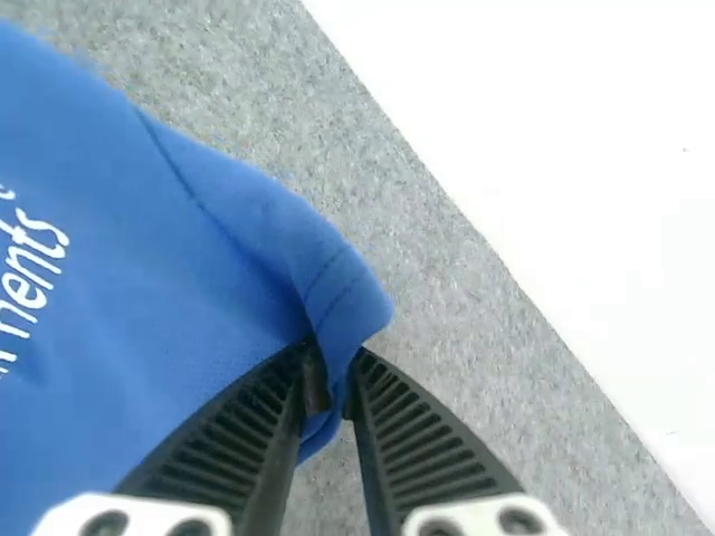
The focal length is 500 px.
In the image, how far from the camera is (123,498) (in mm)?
74

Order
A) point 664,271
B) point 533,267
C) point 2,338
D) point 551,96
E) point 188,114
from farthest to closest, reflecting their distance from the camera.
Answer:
point 533,267 > point 664,271 > point 551,96 > point 188,114 > point 2,338

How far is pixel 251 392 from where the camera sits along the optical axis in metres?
0.11

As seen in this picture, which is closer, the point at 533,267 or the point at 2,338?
the point at 2,338

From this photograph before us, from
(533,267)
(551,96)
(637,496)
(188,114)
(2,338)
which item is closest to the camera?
(2,338)

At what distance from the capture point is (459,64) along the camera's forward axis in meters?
0.28

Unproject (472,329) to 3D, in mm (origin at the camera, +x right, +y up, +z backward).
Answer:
(65, -39, -320)

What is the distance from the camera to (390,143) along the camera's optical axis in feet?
1.03

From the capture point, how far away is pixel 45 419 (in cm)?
16.0

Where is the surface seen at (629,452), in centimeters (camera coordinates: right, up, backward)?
(20.3, -14.4, -39.4)

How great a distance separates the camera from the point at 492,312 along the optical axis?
0.34 meters

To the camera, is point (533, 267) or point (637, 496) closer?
point (533, 267)

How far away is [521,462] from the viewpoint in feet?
1.05

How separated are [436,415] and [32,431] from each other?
0.13 metres

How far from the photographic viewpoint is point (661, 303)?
0.32 m

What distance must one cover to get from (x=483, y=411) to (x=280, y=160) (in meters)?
0.19

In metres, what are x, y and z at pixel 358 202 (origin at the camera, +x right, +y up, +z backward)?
(-0.006, 0.038, -0.287)

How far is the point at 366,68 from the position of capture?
305mm

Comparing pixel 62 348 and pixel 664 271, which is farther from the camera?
pixel 664 271

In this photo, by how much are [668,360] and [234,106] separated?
1.045ft

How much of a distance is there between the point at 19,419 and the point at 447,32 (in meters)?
0.26

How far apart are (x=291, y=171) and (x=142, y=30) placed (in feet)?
0.30
